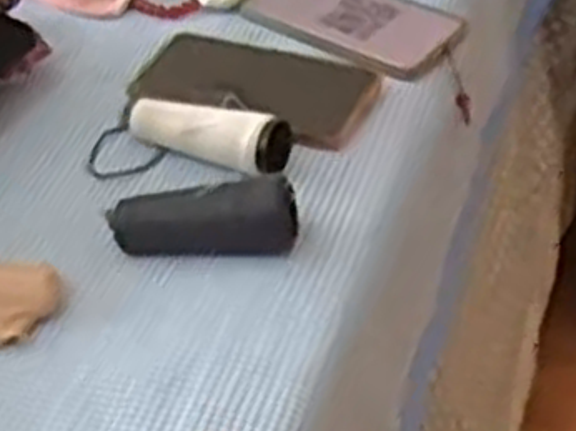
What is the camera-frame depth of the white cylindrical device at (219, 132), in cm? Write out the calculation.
Edge pixels: (127, 121), (291, 150)
Real size parallel to the image plane ≈ 10.7 cm
Apparent size = √((291 - 127)² + (150 - 121)²) = 167 px
Focal length ≈ 1180 px
Distance = focal length × real size / apparent size = 1180 × 10.7 / 167 = 75.6 cm
